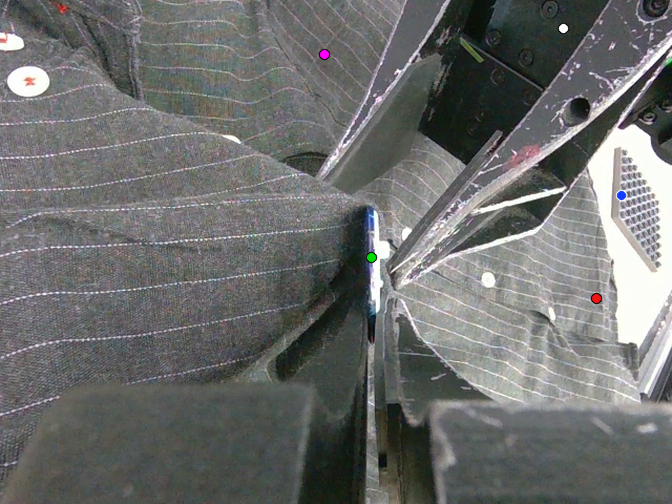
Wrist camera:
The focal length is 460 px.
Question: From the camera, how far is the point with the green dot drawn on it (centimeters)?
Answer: 14.0 centimeters from the camera.

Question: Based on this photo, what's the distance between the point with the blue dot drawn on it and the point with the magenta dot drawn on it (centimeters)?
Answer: Approximately 46.4 centimeters.

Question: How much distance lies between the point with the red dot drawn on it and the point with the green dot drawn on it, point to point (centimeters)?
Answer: Around 39.2 centimeters, point to point.

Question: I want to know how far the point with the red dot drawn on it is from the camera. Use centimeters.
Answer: Approximately 43.5 centimeters.

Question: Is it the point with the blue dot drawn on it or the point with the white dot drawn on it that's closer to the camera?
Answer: Should be the point with the white dot drawn on it.

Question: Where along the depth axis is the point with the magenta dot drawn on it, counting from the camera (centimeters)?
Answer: 27.8 centimeters or so.

